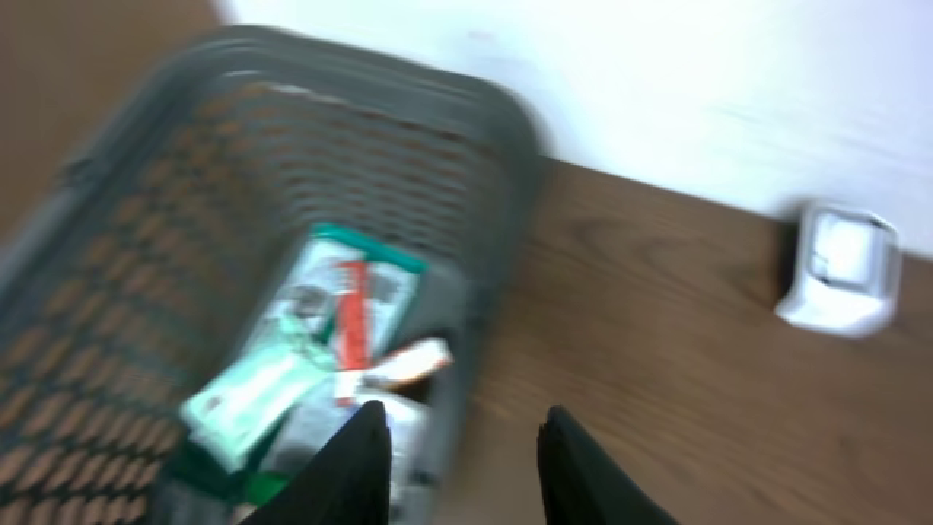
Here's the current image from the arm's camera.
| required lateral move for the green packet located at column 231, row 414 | left |
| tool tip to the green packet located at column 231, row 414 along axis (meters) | 0.27 |
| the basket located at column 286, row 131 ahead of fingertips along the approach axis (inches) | 14 |
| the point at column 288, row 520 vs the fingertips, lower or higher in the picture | lower |
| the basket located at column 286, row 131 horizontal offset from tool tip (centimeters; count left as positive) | 17 |
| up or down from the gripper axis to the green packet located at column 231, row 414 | down |
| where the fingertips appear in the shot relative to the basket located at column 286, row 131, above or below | below |
